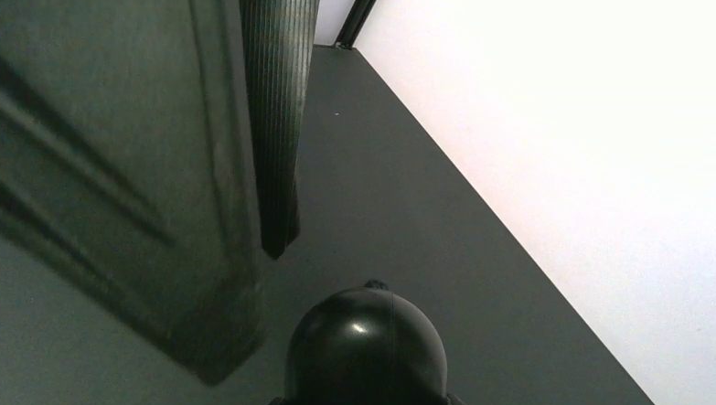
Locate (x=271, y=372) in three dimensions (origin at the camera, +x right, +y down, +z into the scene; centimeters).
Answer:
(-7.7, 15.1, 35.1)

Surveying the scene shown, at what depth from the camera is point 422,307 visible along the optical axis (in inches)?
18.97

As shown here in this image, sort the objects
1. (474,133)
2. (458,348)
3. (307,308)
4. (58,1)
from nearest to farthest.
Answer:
1. (58,1)
2. (307,308)
3. (458,348)
4. (474,133)

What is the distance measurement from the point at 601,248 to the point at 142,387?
61.6 cm

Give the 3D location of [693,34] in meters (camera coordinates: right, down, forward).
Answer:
(0.411, -0.206, 0.481)

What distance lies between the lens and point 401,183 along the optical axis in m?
0.62

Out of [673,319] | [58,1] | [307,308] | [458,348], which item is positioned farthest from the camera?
[673,319]

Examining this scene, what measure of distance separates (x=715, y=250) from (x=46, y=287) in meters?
0.73

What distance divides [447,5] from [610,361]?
2.099 ft

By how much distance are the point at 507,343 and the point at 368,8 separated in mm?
690

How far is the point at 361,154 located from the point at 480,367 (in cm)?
34.0

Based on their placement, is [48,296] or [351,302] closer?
[351,302]

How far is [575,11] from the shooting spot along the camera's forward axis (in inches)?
22.31

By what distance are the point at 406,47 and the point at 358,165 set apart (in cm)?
32.8

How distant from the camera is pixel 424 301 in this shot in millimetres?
490

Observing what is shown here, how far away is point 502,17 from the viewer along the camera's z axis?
641mm

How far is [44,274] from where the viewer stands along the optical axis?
0.31 m

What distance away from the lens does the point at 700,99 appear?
48.7cm

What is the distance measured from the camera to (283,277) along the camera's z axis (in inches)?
16.42

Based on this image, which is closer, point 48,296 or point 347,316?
point 347,316

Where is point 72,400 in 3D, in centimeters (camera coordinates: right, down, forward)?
(-20.1, 14.0, 27.5)

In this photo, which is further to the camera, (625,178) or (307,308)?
(625,178)

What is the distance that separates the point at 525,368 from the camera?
1.635 feet
